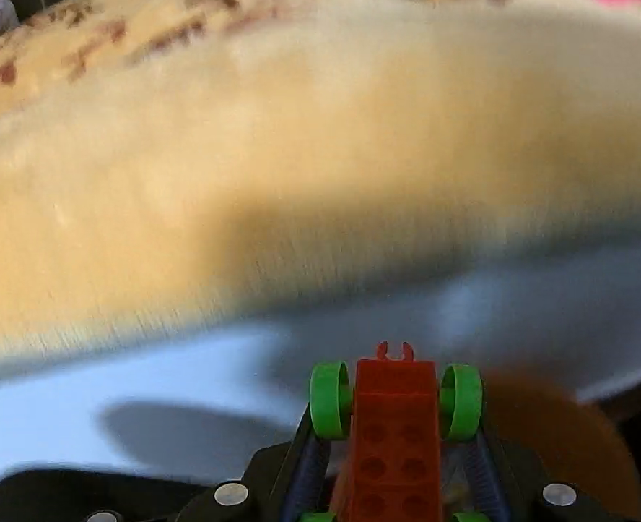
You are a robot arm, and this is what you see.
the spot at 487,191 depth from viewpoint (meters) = 0.146
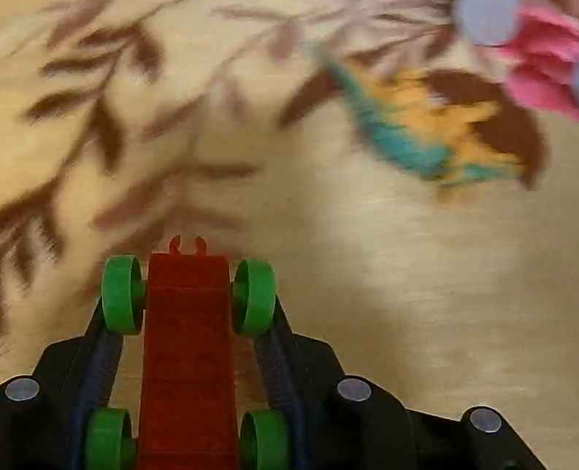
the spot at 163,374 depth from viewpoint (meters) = 0.082
